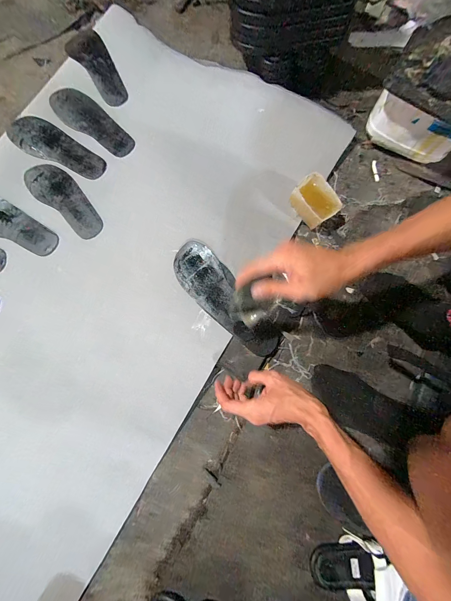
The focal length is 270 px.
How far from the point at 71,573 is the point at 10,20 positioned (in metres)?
1.29

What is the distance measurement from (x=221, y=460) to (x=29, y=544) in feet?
1.20

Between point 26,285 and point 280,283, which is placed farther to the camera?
point 26,285

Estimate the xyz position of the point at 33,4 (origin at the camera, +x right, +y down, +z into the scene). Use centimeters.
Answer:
(-51.1, -79.0, 71.1)

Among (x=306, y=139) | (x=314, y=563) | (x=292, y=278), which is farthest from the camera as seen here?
(x=306, y=139)

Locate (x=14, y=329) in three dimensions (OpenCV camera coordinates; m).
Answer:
(-0.441, 0.061, 0.557)

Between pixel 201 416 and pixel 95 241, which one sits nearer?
pixel 201 416

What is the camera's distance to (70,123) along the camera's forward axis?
64.8cm

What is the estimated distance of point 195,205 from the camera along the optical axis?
1.911 feet

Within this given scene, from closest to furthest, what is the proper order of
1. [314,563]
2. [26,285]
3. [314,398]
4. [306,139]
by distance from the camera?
[314,398], [314,563], [26,285], [306,139]

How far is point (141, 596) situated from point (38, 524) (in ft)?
0.72

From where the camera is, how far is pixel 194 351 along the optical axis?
53.2 cm

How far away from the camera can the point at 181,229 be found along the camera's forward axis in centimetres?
57.0

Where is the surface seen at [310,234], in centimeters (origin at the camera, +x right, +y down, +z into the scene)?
(19.5, -15.2, 61.3)

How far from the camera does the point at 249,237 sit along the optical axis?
58.2 centimetres

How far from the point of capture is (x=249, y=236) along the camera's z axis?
58.2 centimetres

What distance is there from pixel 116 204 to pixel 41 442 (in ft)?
1.66

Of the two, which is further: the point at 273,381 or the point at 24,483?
the point at 24,483

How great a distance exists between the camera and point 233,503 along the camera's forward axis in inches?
19.62

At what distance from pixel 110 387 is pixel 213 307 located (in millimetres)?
258

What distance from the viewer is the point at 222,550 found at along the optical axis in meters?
0.48

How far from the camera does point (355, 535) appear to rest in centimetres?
44.5

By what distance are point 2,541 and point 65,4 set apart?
4.112 ft
